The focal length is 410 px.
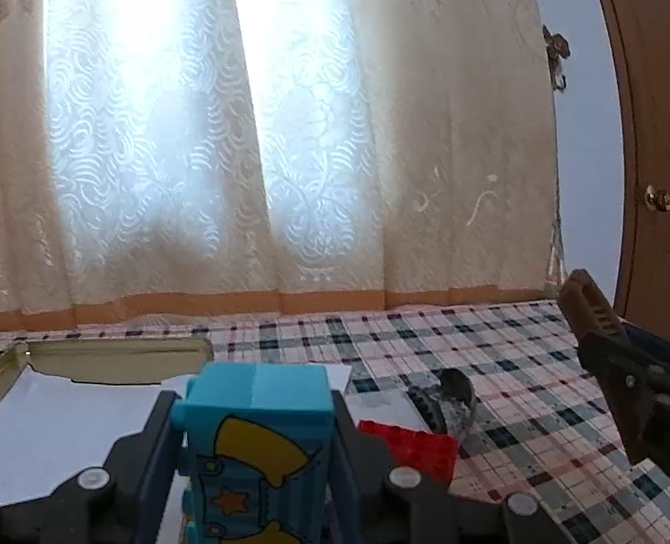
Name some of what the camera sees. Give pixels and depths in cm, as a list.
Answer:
- block (256, 462): 9.4 cm

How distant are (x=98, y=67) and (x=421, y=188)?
0.452 metres

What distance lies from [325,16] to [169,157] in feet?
0.885

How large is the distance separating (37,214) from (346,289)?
0.423 meters

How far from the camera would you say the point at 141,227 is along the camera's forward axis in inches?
19.14

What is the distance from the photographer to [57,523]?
0.049m

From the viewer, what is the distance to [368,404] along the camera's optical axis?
0.291m

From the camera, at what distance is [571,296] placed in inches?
7.02

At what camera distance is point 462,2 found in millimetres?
473

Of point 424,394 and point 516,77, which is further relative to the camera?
point 516,77

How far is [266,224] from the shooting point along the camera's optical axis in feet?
1.634

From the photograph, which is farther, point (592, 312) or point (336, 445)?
point (592, 312)

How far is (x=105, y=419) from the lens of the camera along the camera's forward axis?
267 mm

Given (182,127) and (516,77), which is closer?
(182,127)

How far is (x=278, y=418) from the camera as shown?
94 mm

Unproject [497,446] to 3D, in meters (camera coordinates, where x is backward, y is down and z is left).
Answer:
(-0.272, 0.128, -0.130)

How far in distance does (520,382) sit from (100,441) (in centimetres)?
38.3

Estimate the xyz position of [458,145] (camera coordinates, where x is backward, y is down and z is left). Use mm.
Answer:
(-527, -175, -177)
